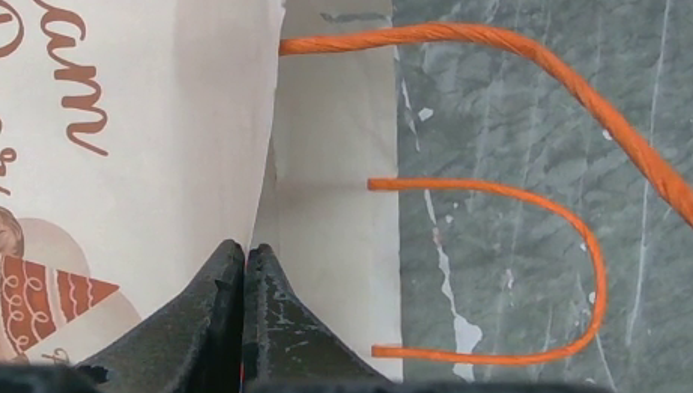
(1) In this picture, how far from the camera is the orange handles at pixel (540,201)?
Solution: Around 38.1 cm.
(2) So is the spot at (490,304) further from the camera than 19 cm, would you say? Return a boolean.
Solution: True
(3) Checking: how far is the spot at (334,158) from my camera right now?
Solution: Around 34.1 cm.
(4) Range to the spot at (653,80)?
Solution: Around 40.8 cm.
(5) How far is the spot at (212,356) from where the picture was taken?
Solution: Around 8.3 cm.
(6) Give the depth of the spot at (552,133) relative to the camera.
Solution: Around 39.0 cm.
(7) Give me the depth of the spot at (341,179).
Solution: Around 34.4 cm.
